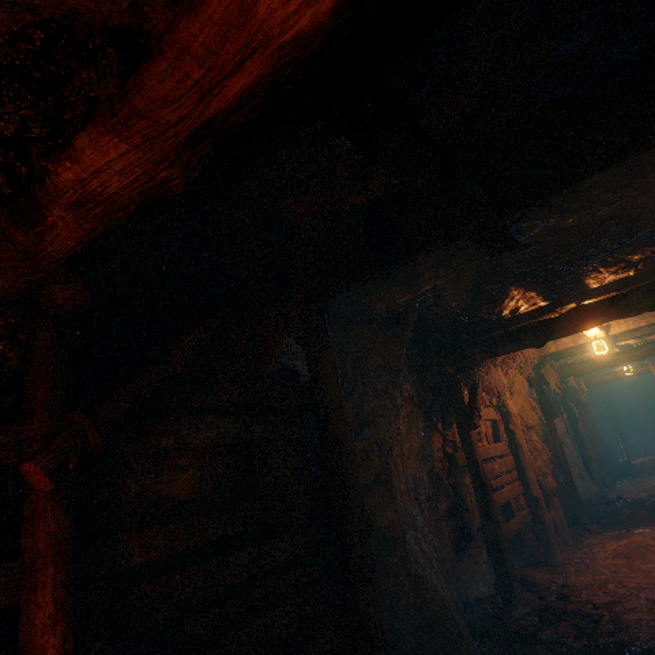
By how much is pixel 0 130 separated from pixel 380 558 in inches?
199

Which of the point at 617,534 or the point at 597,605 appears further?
the point at 617,534

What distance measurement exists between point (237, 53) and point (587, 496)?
1649 centimetres

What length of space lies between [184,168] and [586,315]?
599 centimetres

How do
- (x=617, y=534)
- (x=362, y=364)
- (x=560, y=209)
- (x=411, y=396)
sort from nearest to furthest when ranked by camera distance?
(x=560, y=209) → (x=362, y=364) → (x=411, y=396) → (x=617, y=534)

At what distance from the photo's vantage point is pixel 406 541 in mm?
5191

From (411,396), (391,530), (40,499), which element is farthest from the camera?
(411,396)

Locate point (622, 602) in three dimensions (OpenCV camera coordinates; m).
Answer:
(3.94, 3.66, 5.71)

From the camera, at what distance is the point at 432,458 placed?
277 inches

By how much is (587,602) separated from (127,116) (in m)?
7.69

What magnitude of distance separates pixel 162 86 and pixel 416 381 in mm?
6364

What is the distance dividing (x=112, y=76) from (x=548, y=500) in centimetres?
1065

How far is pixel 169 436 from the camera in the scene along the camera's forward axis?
3.20 metres

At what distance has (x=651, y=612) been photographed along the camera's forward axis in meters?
5.35

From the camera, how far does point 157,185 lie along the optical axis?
1.72m

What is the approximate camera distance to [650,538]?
8.15m

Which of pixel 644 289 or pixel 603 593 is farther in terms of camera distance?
pixel 603 593

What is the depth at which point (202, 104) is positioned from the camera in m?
1.44

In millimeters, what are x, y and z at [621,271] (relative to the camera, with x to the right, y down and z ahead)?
(4392, -829, 6343)

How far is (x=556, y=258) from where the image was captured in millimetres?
5520

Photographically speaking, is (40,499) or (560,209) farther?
(560,209)

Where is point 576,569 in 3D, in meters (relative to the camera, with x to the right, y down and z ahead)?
(4.54, 4.40, 7.81)

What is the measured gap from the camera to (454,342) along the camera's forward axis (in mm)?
7390
